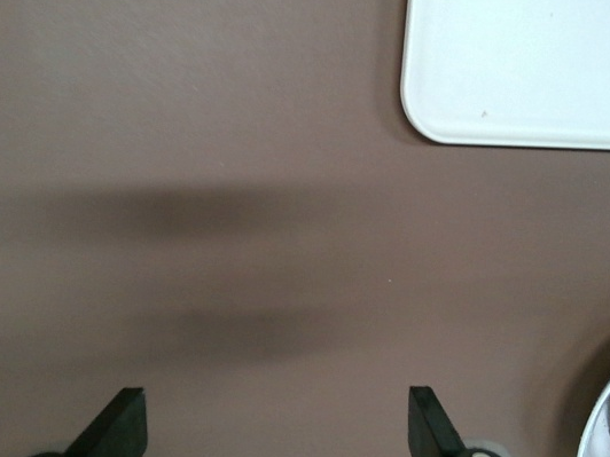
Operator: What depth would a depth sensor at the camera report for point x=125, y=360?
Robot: 26.8 centimetres
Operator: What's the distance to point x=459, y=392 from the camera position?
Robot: 34.5 centimetres
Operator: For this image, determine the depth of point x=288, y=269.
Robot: 28.3 centimetres
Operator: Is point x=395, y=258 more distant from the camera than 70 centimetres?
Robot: no
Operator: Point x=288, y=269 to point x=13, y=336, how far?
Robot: 16.1 centimetres
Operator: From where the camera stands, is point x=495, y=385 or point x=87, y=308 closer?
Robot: point x=87, y=308
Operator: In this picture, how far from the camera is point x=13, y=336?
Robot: 24.8 centimetres
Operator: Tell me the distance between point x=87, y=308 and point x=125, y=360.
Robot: 4.0 centimetres
